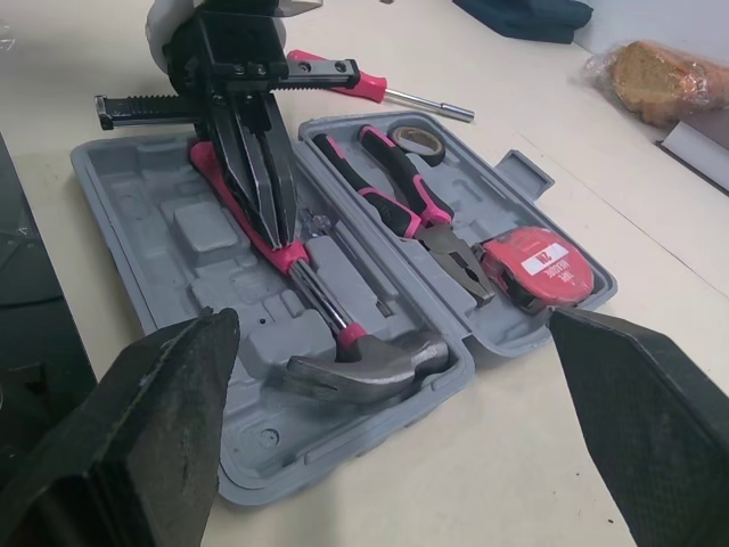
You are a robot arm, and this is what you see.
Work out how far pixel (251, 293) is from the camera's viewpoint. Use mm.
203 mm
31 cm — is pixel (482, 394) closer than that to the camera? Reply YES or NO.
YES
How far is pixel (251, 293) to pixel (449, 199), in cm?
14.9 cm
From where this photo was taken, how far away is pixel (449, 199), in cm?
29.0 cm
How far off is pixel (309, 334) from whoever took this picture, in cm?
19.1 cm
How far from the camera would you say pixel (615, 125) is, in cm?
51.4 cm
